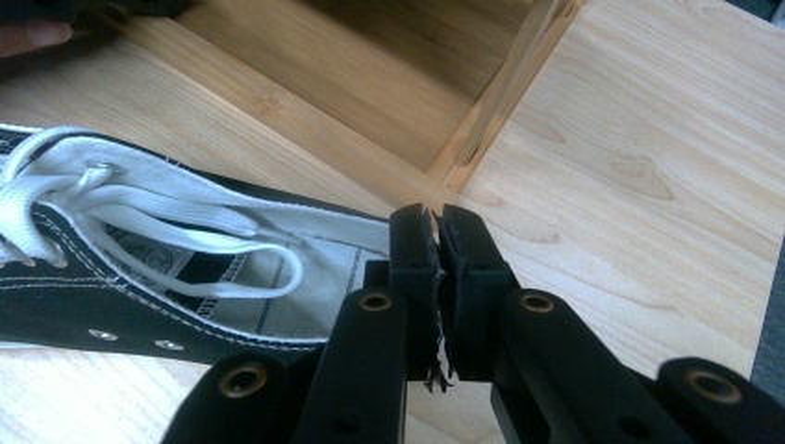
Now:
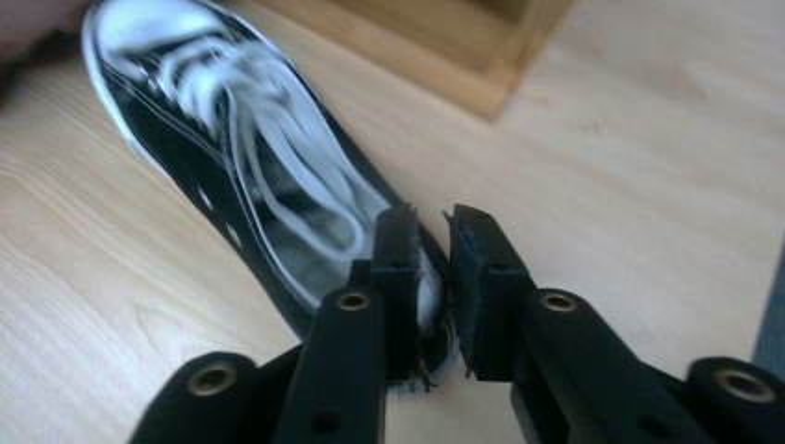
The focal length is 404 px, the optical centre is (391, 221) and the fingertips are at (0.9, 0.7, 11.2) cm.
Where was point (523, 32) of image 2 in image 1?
[478, 117]
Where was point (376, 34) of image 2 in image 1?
[305, 113]
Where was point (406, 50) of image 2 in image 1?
[339, 138]
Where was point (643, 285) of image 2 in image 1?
out of view
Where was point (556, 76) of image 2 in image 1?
[513, 169]
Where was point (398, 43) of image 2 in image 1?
[331, 127]
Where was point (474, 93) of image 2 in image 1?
[419, 195]
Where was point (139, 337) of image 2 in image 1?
out of view
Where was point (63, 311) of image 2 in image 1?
out of view
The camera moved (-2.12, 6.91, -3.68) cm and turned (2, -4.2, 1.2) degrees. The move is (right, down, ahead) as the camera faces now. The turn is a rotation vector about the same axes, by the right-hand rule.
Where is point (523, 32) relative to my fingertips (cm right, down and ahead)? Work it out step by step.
In image 1: (478, 117)
Lens distortion: small
Corrected for the turn = (478, 117) rotated by (-2, 4.2, -1.2) degrees = (507, 128)
Disparity in y = 128 - 32 = 96 px
Pixels from centre = 128 - 221 = -93 px
Depth = (focal length * move down - pixels from centre * move ahead) / disparity = (404 * 6.91 - (-93) * (-3.68)) / 96 = (2791.64 - 342.24) / 96 = 2449.4 / 96 = 25.5 cm
Right of the camera = (x - centre x) * depth / focal length = (523 - 391) * 25.5 / 404 = 8.3 cm
Down from the camera = (y - centre y) * depth / focal length = (32 - 221) * 25.5 / 404 = -11.9 cm
From the fingertips = (right, down, depth) - fingertips = (8.3, -11.9, 25.5) - (0.9, 0.7, 11.2) = (7.4, -12.6, 14.3) cm
Between the fingers? no
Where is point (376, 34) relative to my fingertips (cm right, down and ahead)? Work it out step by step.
In image 1: (305, 113)
Lens distortion: small
Corrected for the turn = (305, 113) rotated by (-2, 4.2, -1.2) degrees = (334, 131)
Disparity in y = 131 - 34 = 97 px
Pixels from centre = 131 - 221 = -90 px
Depth = (focal length * move down - pixels from centre * move ahead) / disparity = (404 * 6.91 - (-90) * (-3.68)) / 97 = (2791.64 - 331.2) / 97 = 2460.44 / 97 = 25.4 cm
Right of the camera = (x - centre x) * depth / focal length = (376 - 391) * 25.4 / 404 = -0.9 cm
Down from the camera = (y - centre y) * depth / focal length = (34 - 221) * 25.4 / 404 = -11.8 cm
From the fingertips = (right, down, depth) - fingertips = (-0.9, -11.8, 25.4) - (0.9, 0.7, 11.2) = (-1.8, -12.5, 14.2) cm
Between the fingers? no
